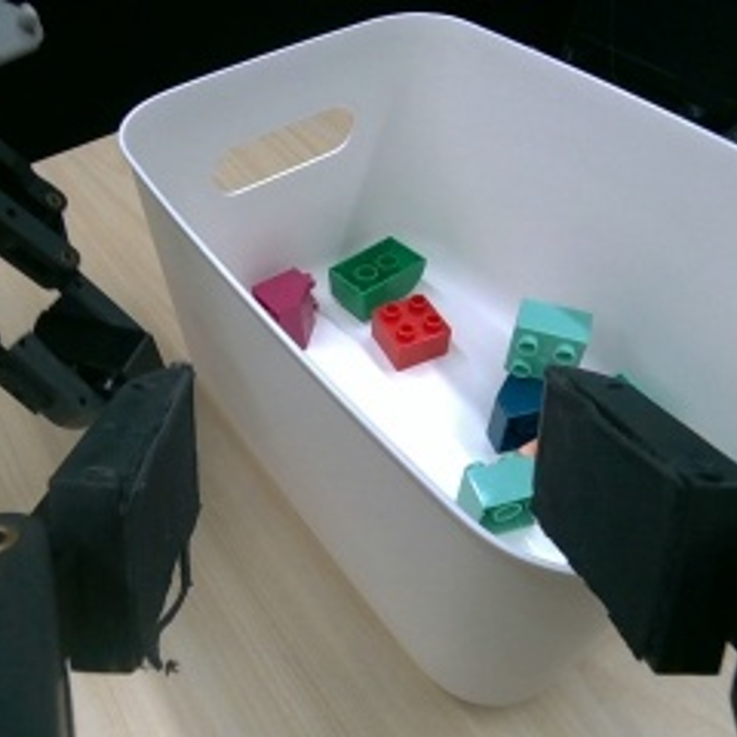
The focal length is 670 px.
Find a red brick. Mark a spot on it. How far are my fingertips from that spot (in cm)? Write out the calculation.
Where the fingertips would meet: at (361, 406), depth ≈ 11.2 cm
Red brick: at (413, 330), depth ≈ 35.2 cm
Forward = object depth - fingertip depth = 35.2 - 11.2 = 24.0 cm
Right of the fingertips ≈ 4.6 cm
Down from the fingertips ≈ -2.6 cm
Total distance = √(forward² + right² + down²) = √(24.0² + 4.6² + (-2.6)²) = 24.6 cm
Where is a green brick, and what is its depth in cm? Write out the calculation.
Pixel: (376, 277)
Edges: (340, 299), (415, 251)
Span in pixels = √((415 - 340)² + (299 - 251)²) = 89 px
Real span ≈ 5.4 cm
Distance = focal length · real span / span in pixels = 670 · 5.4 / 89 = 40.7 cm
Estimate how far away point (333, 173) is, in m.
0.366
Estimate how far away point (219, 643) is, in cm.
27.9
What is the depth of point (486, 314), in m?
0.384
